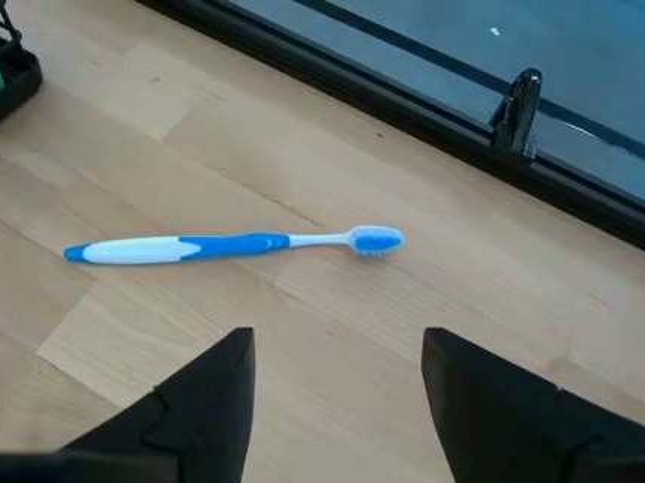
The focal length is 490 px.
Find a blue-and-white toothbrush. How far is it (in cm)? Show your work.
Location: (228, 248)
Endpoints: (63, 253), (402, 238)
Apparent span = sqrt((402 - 63)^2 + (253 - 238)^2) = 339 px
Physical span ≈ 18.1 cm
Depth = focal length * physical span / apparent span = 490 * 18.1 / 339 = 26.2 cm
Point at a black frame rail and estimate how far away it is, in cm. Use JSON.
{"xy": [419, 113], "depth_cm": 31.6}
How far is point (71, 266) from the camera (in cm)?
25.5
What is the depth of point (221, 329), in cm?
24.9
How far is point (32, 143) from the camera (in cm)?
28.8
